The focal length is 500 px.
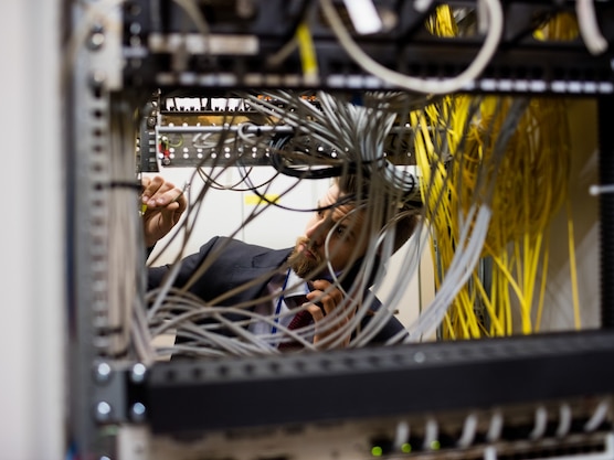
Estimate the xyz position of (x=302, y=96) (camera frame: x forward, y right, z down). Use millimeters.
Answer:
(1054, -10, -280)

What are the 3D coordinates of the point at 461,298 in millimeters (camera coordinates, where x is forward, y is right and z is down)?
(884, 271, 120)

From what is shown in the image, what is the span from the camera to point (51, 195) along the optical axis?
441 millimetres

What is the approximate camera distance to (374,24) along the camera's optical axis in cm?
46

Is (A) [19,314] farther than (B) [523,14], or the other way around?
(B) [523,14]

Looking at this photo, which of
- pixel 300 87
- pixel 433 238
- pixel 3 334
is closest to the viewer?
pixel 3 334

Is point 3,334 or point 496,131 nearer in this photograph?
point 3,334

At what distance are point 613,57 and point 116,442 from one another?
68 centimetres

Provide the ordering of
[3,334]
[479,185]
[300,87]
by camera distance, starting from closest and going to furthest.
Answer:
[3,334], [300,87], [479,185]

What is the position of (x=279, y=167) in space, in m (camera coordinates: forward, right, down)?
(1.11, -0.06, -0.14)

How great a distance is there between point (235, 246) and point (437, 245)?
43.6 inches

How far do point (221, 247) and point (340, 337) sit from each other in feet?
0.79

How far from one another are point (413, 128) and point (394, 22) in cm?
49

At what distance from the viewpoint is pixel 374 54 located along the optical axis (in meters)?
0.53

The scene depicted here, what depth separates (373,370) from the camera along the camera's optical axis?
48 cm

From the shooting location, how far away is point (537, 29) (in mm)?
629

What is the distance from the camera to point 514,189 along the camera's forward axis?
76 cm

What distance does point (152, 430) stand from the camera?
0.45 metres

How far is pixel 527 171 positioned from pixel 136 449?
2.08 ft

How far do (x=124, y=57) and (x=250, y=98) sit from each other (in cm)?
54

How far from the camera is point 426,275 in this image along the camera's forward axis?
79.2 inches

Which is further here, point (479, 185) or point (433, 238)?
point (433, 238)

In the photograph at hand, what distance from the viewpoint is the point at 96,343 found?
1.62 ft
